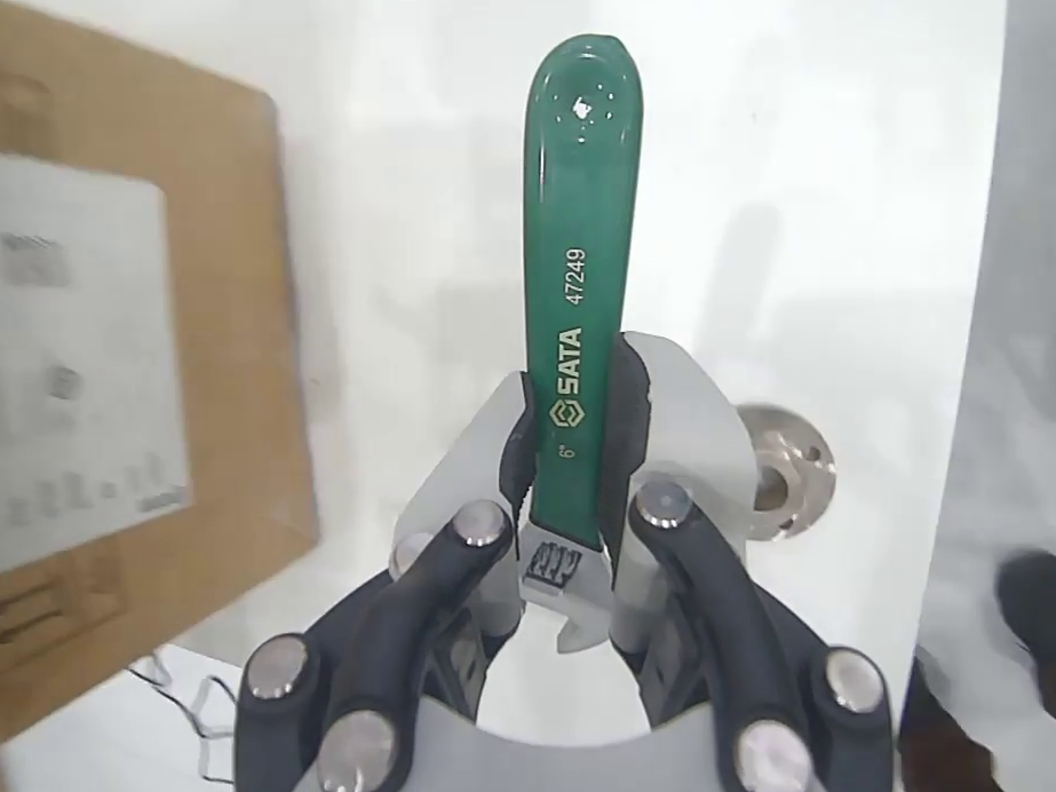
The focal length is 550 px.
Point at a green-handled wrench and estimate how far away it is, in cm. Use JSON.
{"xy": [577, 190], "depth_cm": 10.5}
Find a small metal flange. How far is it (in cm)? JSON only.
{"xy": [783, 473], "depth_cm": 20.4}
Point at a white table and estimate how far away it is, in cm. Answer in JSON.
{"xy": [783, 29], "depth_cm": 19.9}
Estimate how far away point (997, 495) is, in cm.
74.8
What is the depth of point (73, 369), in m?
0.184
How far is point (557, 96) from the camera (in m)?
0.099
